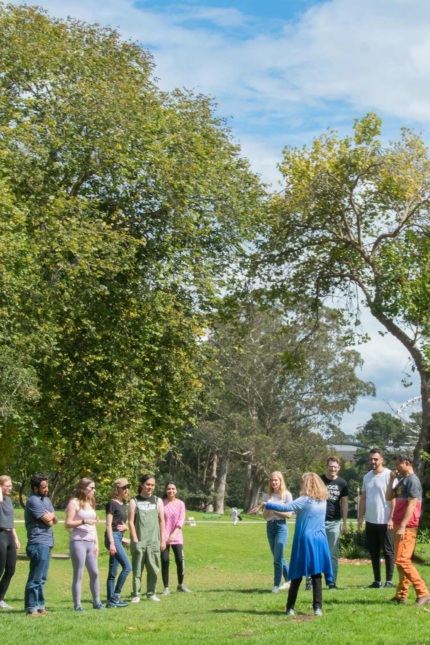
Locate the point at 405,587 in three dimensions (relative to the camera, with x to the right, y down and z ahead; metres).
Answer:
(2.38, 3.32, 10.04)

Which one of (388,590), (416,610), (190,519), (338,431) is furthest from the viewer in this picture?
(338,431)

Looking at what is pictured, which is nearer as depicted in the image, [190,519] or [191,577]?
[191,577]

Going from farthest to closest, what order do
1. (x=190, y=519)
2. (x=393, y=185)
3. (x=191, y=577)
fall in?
(x=190, y=519) > (x=393, y=185) > (x=191, y=577)

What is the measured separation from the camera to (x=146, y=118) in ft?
76.7

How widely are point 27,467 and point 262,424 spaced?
96.3ft

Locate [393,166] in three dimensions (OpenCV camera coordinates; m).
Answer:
(4.81, -4.20, 21.40)

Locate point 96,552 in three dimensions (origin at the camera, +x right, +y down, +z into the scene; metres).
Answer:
(-1.62, 3.16, 10.99)

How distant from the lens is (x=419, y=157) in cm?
2181

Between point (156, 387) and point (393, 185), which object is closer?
point (393, 185)

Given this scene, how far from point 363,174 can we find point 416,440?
8917 mm

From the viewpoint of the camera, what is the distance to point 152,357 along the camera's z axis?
25.3 meters

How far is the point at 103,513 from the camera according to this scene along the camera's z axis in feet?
137

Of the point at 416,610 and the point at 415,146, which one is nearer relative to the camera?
the point at 416,610

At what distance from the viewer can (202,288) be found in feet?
77.4

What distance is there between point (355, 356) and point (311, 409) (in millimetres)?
5129

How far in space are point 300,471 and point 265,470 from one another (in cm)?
290

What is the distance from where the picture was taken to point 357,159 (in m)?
21.9

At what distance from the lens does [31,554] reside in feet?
33.5

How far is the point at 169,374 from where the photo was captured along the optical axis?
2551 cm

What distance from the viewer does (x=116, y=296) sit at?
2326 centimetres

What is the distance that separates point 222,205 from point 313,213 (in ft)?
9.50

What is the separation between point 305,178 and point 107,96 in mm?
6145
